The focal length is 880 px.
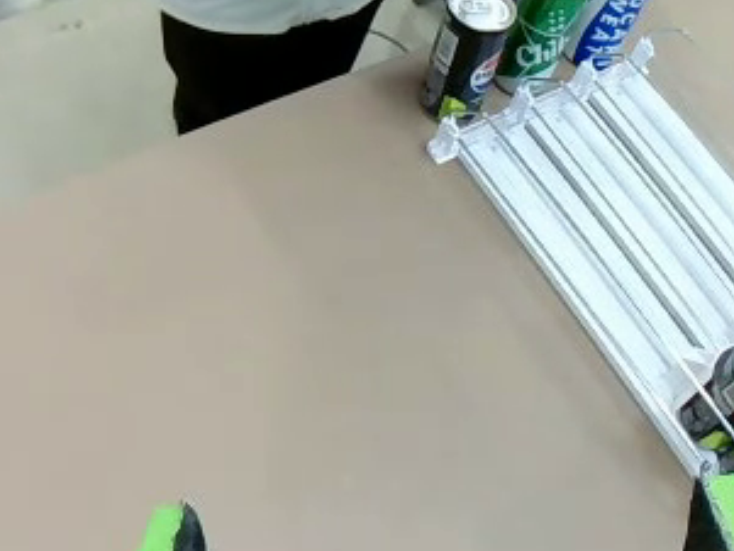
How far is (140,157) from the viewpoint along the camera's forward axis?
649 millimetres

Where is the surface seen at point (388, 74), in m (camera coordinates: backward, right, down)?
(-0.726, 0.018, -0.168)

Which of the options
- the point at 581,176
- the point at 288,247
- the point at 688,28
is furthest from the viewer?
the point at 688,28

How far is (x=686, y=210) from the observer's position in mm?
708

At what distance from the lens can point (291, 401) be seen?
583 millimetres

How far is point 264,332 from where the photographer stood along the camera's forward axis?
603 millimetres

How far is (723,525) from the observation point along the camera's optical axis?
0.12 meters

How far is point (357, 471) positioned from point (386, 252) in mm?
166

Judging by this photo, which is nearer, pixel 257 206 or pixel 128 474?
pixel 128 474

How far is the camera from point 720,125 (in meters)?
0.77

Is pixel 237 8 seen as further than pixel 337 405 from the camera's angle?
Yes

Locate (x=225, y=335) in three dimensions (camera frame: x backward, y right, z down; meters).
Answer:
(-0.597, -0.096, 0.041)

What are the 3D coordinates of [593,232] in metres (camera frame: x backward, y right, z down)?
(-0.681, 0.178, -0.033)

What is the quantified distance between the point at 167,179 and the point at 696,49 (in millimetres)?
526

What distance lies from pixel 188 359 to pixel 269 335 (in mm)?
58

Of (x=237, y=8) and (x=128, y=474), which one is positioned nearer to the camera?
(x=128, y=474)

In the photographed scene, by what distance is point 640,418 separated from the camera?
61.9cm

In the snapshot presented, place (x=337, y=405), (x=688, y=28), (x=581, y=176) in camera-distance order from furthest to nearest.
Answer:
(x=688, y=28)
(x=581, y=176)
(x=337, y=405)

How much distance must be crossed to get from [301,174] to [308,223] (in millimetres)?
43

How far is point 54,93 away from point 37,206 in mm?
1188

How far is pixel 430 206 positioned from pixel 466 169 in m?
0.05

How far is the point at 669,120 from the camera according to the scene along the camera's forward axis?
75.2 centimetres

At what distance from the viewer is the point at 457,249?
659mm
